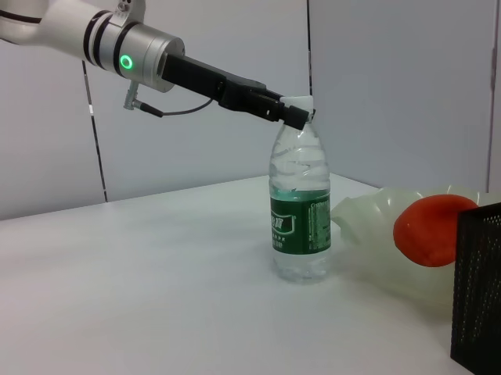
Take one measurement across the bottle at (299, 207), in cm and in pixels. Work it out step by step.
True size ≈ 18.2 cm
Opposite edges: (298, 97), (301, 282)
Size in the image = sqrt((301 - 298)^2 + (282 - 97)^2) = 185 px
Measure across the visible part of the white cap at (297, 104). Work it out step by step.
True size ≈ 2.7 cm
Opposite edges: (284, 104), (313, 104)
Size in the image = 313 - 284 = 29 px
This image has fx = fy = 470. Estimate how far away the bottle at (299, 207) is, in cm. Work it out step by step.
Distance = focal length * true size / size in the image = 470 * 18.2 / 185 = 46.2 cm
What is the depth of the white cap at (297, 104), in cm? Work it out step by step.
Distance = focal length * true size / size in the image = 470 * 2.7 / 29 = 43.8 cm
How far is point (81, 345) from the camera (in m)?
0.39
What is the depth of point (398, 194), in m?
0.56
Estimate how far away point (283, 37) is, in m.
0.87
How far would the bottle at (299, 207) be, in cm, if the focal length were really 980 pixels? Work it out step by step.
Distance = focal length * true size / size in the image = 980 * 18.2 / 185 = 96.4 cm
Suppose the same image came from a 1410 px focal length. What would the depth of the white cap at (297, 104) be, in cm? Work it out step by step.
Distance = focal length * true size / size in the image = 1410 * 2.7 / 29 = 131.3 cm
